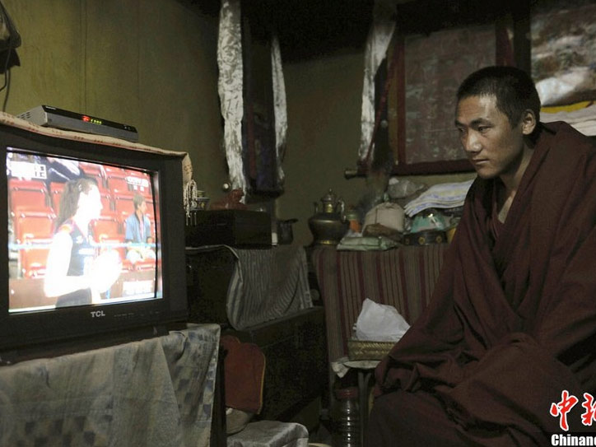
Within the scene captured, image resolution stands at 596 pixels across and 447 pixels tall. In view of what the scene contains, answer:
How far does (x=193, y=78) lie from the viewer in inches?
125

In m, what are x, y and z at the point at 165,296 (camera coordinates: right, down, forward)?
(-0.43, 0.24, 1.65)

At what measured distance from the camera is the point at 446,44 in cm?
356

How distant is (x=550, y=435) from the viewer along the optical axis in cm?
132

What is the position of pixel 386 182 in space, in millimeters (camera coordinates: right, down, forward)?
(645, -300, 3686)

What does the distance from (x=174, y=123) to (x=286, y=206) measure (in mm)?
1365

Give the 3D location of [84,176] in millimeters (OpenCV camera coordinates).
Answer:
(-598, -131, 1437)

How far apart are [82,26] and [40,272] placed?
4.86 ft

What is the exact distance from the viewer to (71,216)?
1377mm

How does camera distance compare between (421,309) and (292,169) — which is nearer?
(421,309)

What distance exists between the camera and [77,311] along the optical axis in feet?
4.50

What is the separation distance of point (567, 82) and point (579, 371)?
2365 mm

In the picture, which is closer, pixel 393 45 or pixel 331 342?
pixel 331 342

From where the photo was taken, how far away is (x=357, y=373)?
2616 mm

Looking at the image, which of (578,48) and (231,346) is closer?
(231,346)

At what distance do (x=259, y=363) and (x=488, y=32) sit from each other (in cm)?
273

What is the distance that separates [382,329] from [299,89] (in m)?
2.29

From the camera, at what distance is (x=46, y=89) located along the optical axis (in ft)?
6.93

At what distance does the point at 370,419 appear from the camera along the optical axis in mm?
1699

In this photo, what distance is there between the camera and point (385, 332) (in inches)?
99.3

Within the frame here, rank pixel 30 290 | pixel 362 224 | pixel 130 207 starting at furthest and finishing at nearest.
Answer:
pixel 362 224 → pixel 130 207 → pixel 30 290

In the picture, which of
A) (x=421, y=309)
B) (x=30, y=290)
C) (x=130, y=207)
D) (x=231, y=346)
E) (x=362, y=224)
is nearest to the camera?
(x=30, y=290)

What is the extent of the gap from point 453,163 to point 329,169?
0.96 meters
